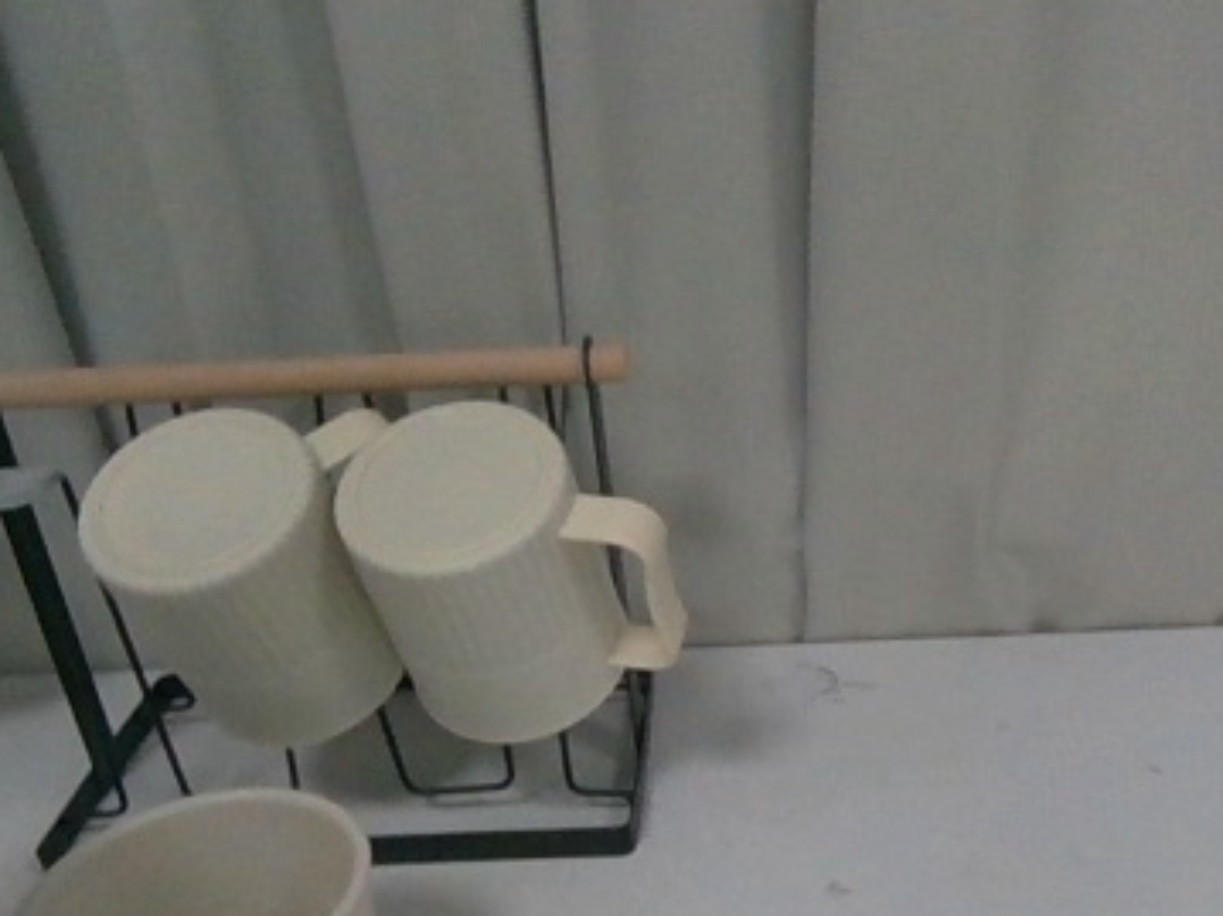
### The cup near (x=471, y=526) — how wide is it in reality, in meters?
0.088m

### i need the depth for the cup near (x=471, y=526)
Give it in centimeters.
42.0cm

